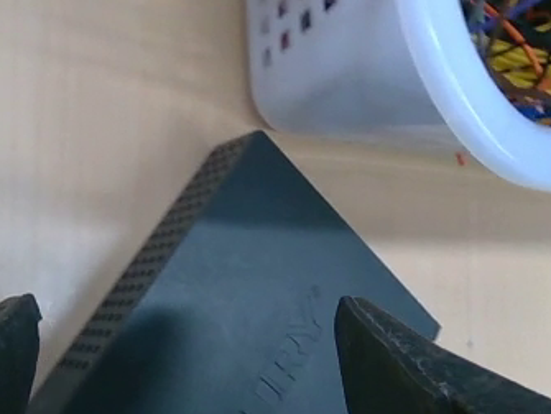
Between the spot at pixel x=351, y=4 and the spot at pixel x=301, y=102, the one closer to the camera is the spot at pixel x=351, y=4.
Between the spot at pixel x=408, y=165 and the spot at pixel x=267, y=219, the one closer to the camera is the spot at pixel x=267, y=219.
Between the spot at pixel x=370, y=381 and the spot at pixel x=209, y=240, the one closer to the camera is the spot at pixel x=370, y=381.
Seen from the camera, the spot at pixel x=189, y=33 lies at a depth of 8 inches.
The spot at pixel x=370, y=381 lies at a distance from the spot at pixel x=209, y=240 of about 3 inches.
